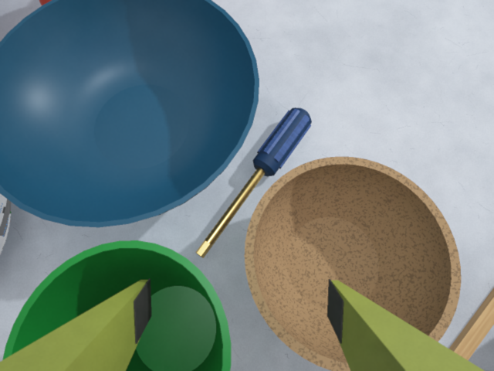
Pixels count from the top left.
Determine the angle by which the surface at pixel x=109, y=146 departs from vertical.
90 degrees
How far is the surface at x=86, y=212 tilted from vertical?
32 degrees
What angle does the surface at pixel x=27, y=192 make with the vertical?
24 degrees
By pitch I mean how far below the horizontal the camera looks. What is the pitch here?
71 degrees
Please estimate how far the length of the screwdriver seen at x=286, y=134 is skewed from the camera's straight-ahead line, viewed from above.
38 degrees
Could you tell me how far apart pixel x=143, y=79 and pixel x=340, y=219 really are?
192mm
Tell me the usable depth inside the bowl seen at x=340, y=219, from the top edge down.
43mm
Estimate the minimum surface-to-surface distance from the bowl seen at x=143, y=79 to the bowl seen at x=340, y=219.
26mm
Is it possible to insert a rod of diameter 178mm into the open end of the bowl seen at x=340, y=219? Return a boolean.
false
